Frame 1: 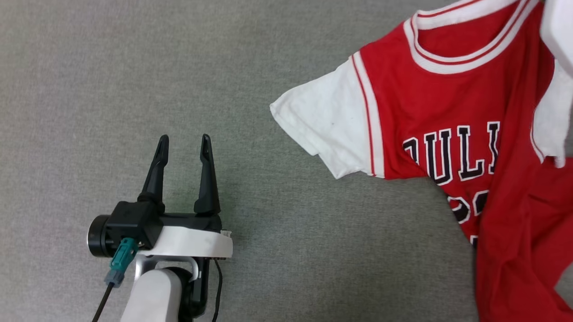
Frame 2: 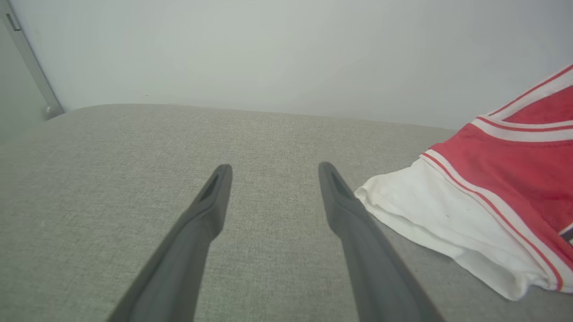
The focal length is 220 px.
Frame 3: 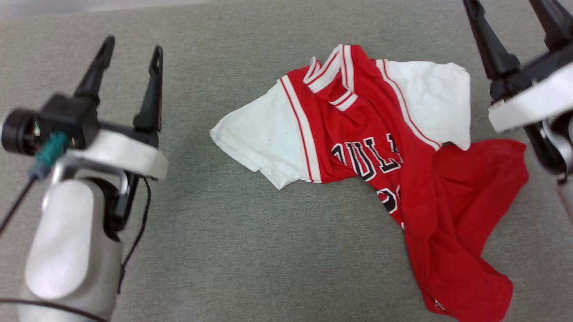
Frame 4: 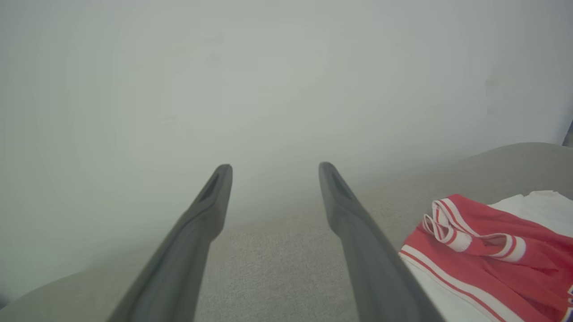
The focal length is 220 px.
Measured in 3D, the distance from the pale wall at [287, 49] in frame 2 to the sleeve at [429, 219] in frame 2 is 42.9 centimetres.
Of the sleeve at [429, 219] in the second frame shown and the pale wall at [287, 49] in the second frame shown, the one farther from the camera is the pale wall.
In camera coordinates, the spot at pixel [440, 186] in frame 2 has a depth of 22.8 centimetres.
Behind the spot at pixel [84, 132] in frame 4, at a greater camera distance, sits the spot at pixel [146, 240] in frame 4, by 10.7 centimetres.
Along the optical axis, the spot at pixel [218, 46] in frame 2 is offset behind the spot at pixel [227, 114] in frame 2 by 12.1 centimetres.
